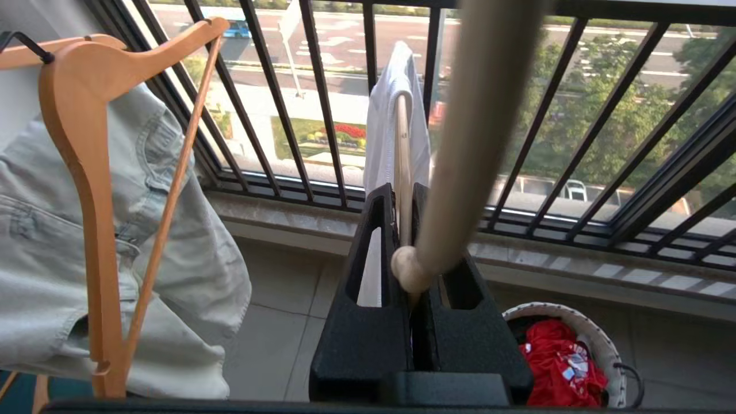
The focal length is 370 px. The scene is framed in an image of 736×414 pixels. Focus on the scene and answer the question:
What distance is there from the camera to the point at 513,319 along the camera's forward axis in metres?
0.960

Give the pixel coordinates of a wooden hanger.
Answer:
(85, 172)

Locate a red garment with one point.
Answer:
(557, 363)
